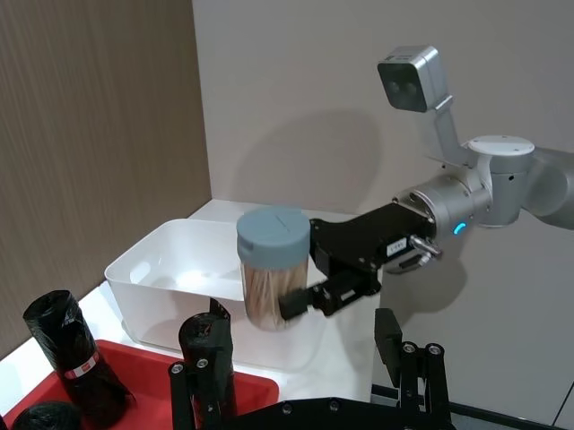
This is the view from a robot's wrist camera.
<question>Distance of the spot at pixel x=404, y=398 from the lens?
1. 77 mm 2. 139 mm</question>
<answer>2</answer>
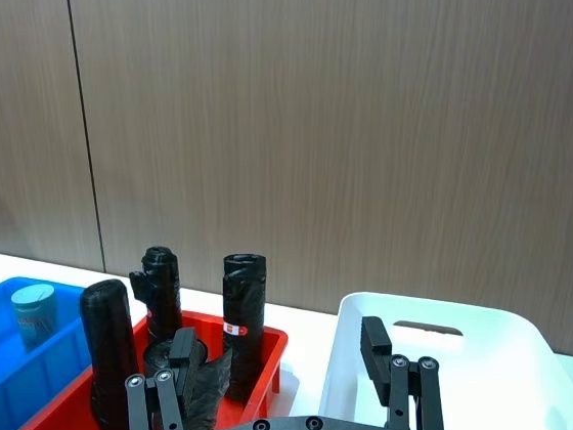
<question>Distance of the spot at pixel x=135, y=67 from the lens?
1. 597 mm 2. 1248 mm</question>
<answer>1</answer>
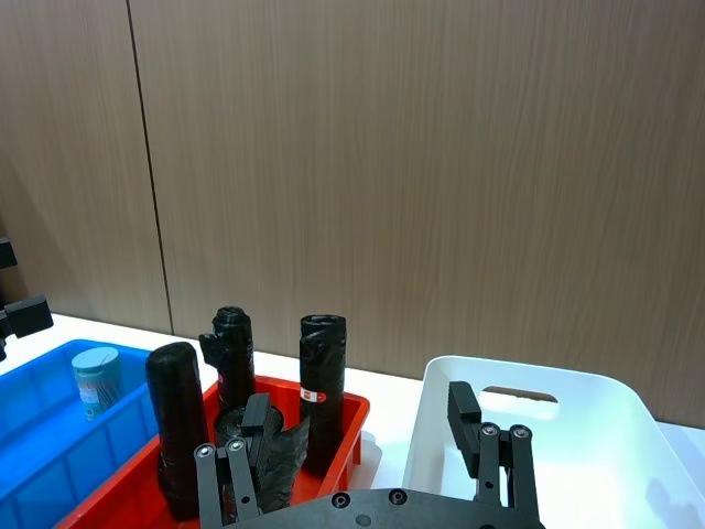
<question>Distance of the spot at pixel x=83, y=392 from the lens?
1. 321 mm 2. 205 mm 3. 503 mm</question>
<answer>3</answer>
